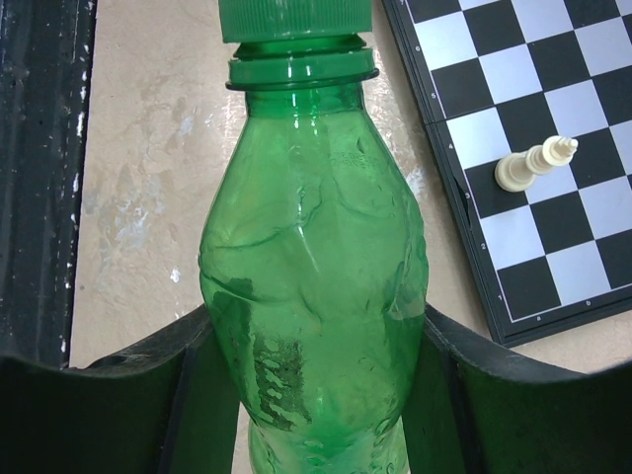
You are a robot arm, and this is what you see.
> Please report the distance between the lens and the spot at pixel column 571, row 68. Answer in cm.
26.6 centimeters
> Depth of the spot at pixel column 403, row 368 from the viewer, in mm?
94 millimeters
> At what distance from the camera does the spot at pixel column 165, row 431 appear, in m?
0.069 meters
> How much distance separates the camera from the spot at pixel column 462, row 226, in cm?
25.8 centimeters
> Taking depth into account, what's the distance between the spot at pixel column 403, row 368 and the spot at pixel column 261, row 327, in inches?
1.4 inches
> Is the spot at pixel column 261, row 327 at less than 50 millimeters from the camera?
Nope
